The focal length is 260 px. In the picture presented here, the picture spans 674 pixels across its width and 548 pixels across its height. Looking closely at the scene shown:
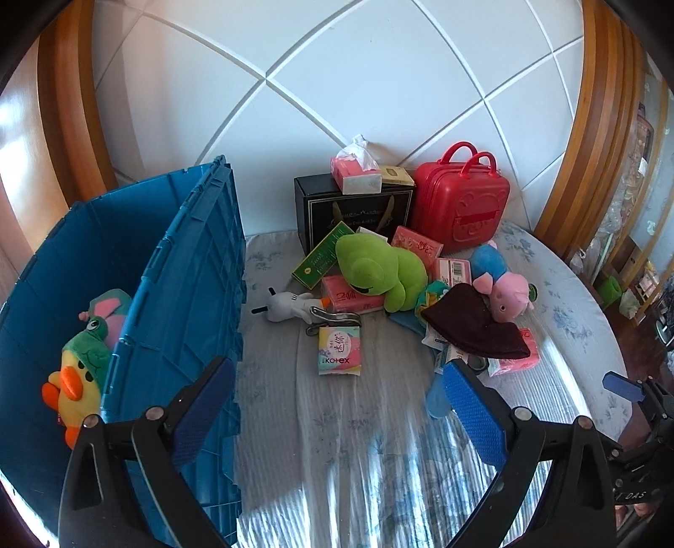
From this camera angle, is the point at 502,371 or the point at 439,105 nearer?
the point at 502,371

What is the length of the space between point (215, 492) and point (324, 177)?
2.110 feet

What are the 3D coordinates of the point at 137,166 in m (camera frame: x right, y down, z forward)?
(-0.539, -0.323, 0.493)

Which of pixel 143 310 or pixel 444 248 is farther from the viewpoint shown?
pixel 444 248

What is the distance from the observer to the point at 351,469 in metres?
0.33

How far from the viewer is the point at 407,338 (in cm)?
50.0

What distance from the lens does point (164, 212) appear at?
0.43 m

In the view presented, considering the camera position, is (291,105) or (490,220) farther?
(490,220)

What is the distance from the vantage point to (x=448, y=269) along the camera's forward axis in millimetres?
528

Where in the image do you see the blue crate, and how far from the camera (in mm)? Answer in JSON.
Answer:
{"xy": [177, 270], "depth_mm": 212}

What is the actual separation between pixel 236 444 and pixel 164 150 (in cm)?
68.8

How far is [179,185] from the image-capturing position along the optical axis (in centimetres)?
40.2

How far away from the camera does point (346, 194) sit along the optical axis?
522 millimetres

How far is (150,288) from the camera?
17.8 cm

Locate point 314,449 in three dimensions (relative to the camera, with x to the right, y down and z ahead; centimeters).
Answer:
(-3.5, 26.1, 35.3)

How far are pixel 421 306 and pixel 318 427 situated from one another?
0.28m

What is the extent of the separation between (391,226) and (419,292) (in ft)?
0.71

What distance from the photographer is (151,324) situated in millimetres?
164
